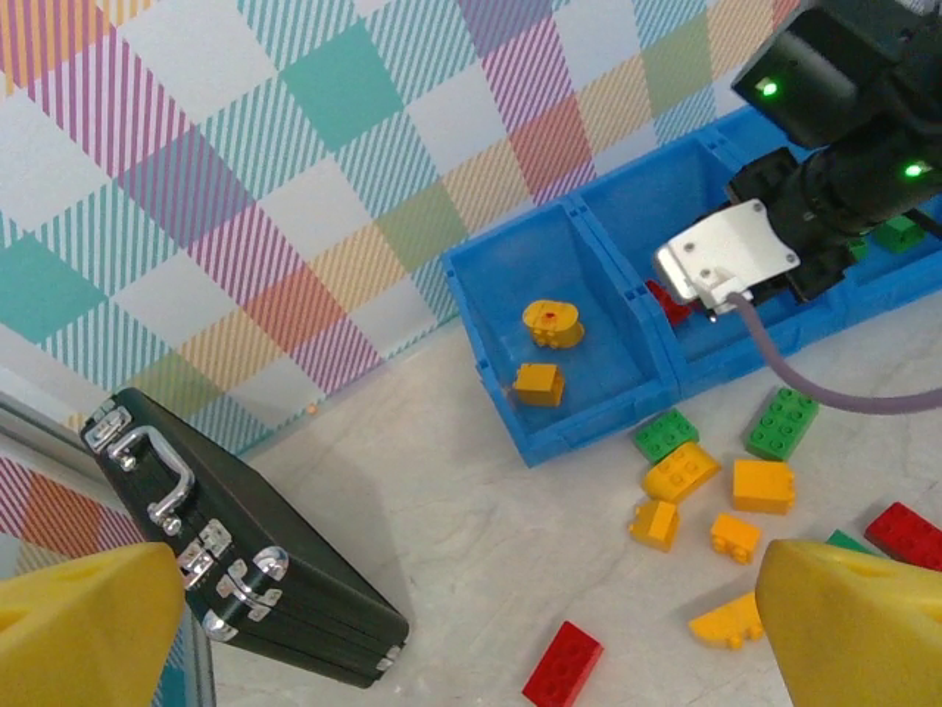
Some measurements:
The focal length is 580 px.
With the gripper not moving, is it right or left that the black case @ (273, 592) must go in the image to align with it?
right
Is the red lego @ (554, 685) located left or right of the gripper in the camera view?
right
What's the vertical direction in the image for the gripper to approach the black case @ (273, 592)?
down
